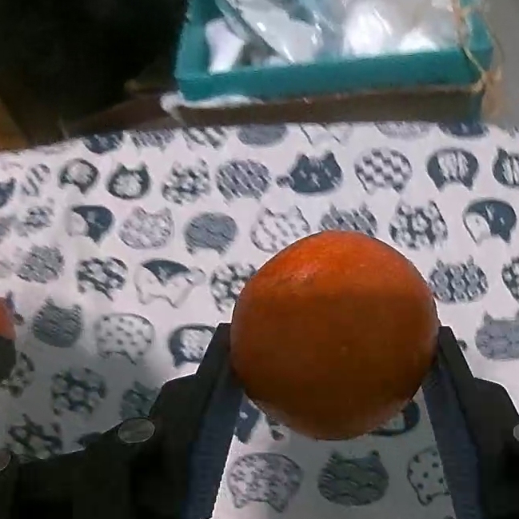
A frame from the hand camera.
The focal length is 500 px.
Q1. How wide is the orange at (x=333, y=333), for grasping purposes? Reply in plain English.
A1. The physical width of the orange at (x=333, y=333) comes out to 0.042 m.

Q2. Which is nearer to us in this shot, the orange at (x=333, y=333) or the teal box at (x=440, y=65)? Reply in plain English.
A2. In the comparison between the orange at (x=333, y=333) and the teal box at (x=440, y=65), the closer to the camera is the orange.

